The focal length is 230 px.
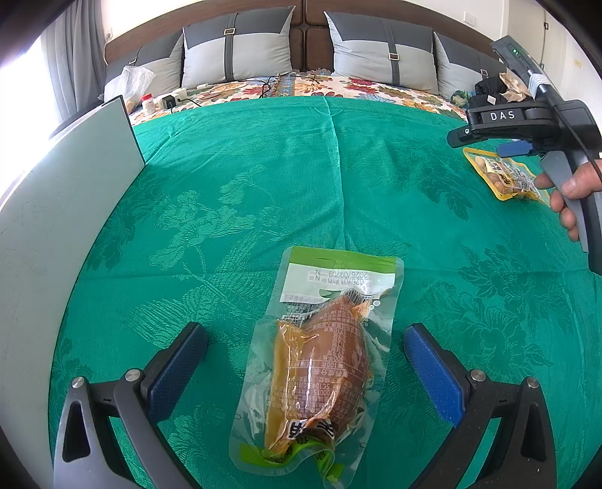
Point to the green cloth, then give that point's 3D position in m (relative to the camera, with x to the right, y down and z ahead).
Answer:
[263, 181], at (-0.034, -0.066, 0.190)

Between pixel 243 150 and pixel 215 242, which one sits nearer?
pixel 215 242

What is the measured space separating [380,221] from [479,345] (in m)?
0.11

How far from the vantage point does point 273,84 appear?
0.69 meters

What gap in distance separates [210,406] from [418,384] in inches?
4.13

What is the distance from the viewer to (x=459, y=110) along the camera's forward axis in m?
0.72

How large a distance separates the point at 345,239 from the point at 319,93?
689 millimetres

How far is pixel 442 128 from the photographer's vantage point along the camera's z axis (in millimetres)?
302

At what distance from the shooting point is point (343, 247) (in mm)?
147

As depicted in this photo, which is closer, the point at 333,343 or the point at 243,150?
the point at 333,343

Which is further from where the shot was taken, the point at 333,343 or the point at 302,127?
the point at 302,127

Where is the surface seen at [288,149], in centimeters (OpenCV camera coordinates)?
(-1.7, -11.4, 22.3)

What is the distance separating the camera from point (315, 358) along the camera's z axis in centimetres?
8.9

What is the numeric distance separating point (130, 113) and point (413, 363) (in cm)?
136.3

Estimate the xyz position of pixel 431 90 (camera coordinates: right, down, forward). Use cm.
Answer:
(66.4, -87.2, 83.5)

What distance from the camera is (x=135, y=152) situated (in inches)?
7.79

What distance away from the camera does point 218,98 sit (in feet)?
2.06

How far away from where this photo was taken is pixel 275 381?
89 millimetres

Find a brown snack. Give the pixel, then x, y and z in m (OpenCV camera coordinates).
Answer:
(320, 361), at (0.007, 0.042, 0.087)
